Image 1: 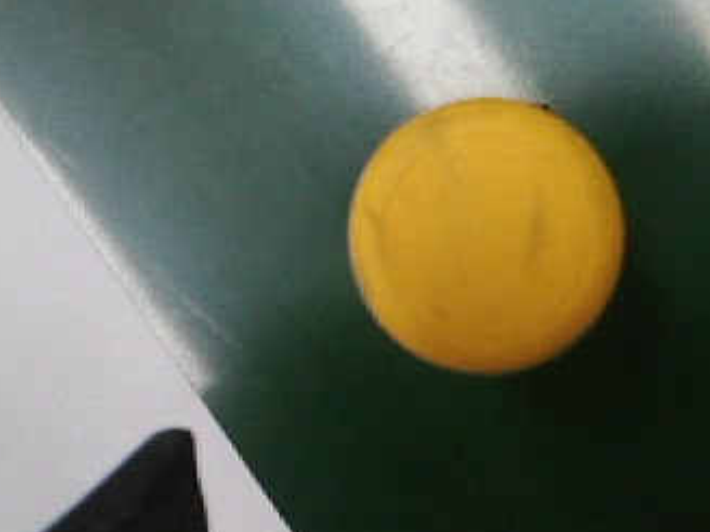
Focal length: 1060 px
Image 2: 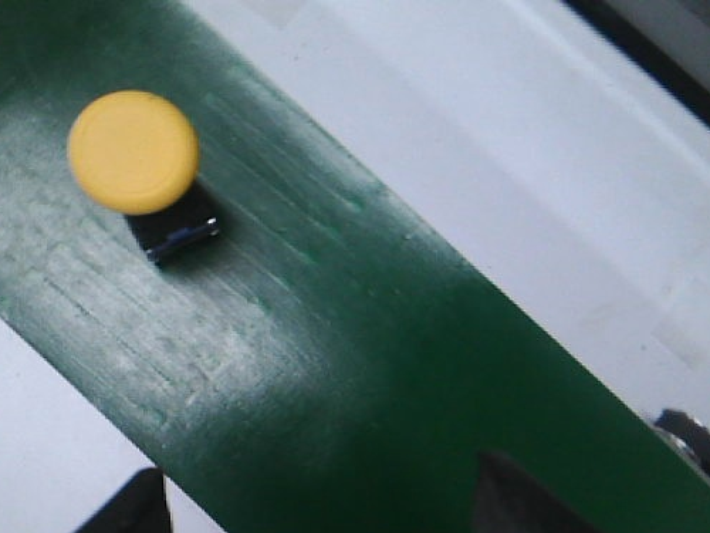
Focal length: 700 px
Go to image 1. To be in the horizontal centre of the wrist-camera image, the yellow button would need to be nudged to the left.
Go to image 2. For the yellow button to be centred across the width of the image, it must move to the right.
